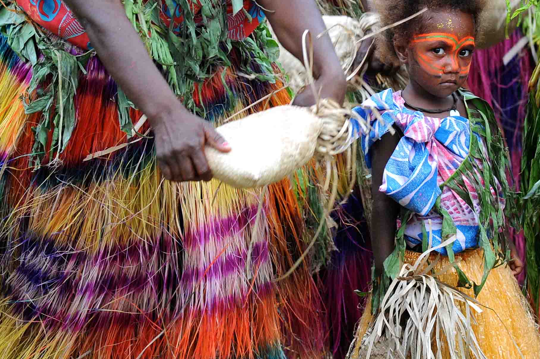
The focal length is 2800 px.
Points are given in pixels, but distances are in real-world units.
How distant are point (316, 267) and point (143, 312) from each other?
0.89m

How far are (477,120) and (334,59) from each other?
102 centimetres

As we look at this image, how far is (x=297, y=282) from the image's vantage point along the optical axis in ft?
24.2

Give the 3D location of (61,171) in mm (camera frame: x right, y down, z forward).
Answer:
(-517, -21, 6984)

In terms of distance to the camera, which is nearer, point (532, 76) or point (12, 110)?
point (12, 110)

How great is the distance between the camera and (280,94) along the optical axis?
24.8 feet

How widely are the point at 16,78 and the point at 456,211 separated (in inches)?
47.1

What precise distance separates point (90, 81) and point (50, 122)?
6.0 inches

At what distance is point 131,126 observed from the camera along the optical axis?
268 inches

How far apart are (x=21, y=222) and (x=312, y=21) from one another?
0.90 meters

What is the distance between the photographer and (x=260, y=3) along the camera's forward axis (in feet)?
23.0

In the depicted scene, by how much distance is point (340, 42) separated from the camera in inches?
316

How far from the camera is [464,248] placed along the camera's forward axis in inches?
290

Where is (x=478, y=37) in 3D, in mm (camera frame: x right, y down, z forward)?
(586, -398, 7837)

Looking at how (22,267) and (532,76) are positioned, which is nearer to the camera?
(22,267)

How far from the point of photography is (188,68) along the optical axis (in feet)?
22.9

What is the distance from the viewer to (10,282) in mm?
7032

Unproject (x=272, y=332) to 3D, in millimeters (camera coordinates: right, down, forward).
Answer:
(6, 383, 7039)

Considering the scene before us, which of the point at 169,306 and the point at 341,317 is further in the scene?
the point at 341,317

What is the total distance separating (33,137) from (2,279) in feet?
1.20

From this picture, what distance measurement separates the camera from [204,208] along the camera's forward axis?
6.85 metres
